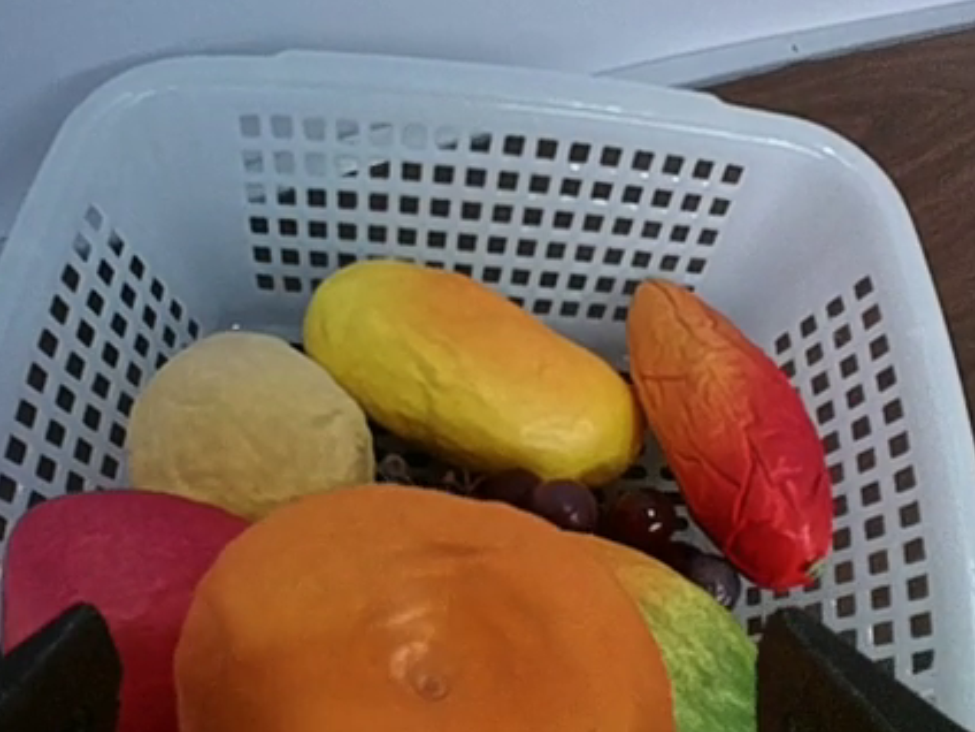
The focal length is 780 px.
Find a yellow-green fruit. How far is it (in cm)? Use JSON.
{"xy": [447, 362], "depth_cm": 22.8}
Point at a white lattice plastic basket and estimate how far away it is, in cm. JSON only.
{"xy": [196, 196], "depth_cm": 24.9}
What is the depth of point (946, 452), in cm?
17.0
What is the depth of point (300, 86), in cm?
22.9
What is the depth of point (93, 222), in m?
0.216
